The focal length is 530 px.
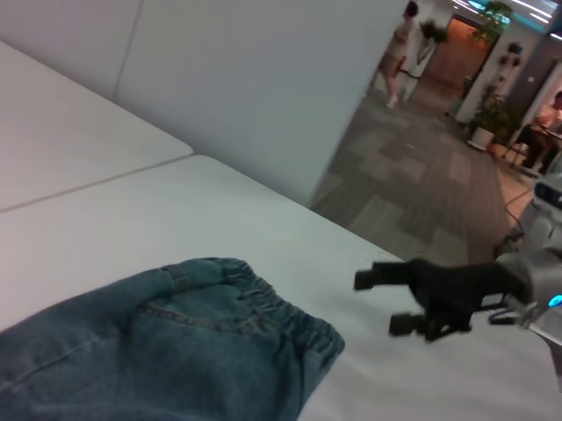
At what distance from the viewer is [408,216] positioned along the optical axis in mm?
3073

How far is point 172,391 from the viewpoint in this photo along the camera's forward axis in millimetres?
393

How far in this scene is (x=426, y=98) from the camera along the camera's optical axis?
609.9 cm

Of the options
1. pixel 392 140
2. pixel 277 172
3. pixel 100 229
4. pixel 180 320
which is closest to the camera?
pixel 180 320

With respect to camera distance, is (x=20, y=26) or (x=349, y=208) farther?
(x=349, y=208)

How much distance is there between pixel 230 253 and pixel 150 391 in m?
0.244

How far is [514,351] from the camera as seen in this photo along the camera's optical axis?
0.670m

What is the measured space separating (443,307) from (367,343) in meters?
0.104

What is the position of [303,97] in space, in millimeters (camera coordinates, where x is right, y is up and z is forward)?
(43, 175, 809)

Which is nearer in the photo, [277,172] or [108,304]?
[108,304]

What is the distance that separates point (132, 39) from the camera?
877 mm

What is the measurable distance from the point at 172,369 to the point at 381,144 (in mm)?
4174

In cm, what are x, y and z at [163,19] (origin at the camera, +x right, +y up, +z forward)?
(-17.5, 30.6, 85.0)

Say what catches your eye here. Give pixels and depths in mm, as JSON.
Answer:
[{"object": "waist", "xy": [281, 325], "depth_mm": 503}]

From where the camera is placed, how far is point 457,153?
17.213 ft

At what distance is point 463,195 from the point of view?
156.02 inches

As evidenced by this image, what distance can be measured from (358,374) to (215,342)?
0.143 metres

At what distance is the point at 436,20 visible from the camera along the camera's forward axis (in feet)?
18.953
